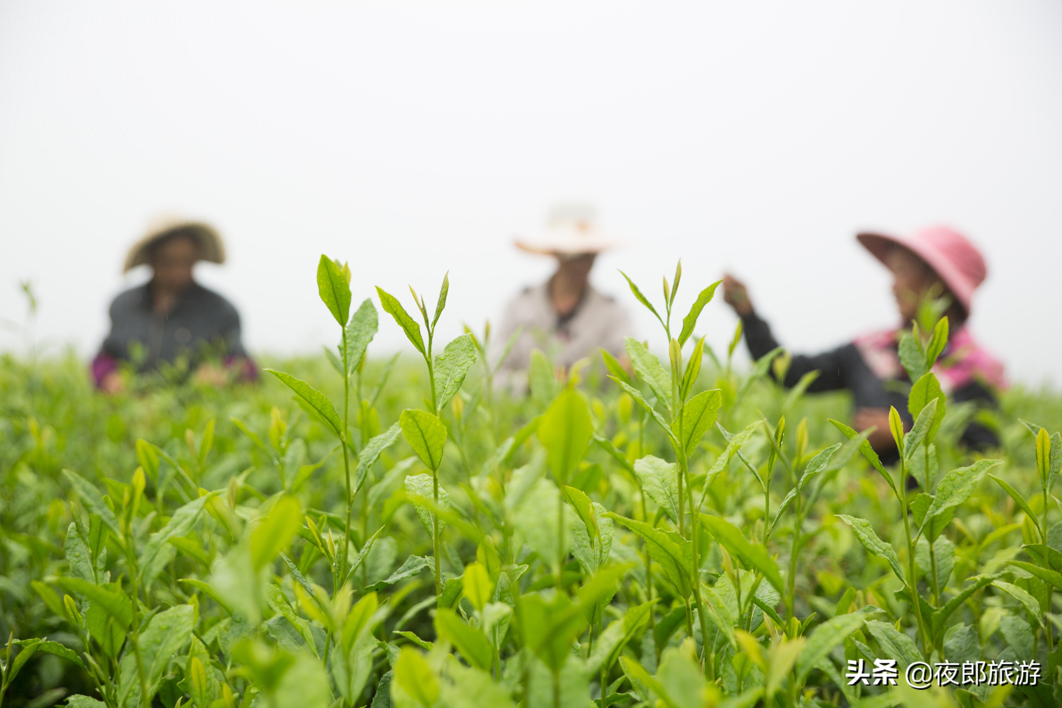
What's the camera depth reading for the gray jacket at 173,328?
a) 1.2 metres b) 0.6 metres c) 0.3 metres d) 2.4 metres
d) 2.4 metres
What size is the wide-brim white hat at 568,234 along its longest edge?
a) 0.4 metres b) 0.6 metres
a) 0.4 metres
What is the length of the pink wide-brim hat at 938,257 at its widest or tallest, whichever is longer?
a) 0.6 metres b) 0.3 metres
b) 0.3 metres
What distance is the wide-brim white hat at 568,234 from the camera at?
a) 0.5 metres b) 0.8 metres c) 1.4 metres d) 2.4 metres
d) 2.4 metres
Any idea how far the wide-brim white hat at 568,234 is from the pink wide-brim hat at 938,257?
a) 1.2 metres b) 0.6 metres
a) 1.2 metres
